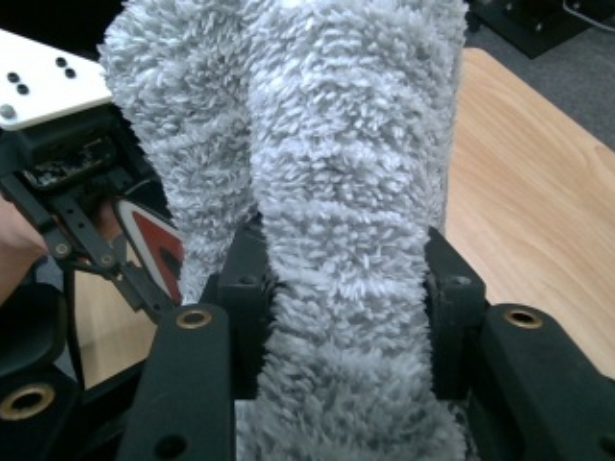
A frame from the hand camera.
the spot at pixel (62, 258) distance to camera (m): 0.209
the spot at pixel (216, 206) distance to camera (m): 0.095
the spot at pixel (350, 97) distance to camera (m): 0.073
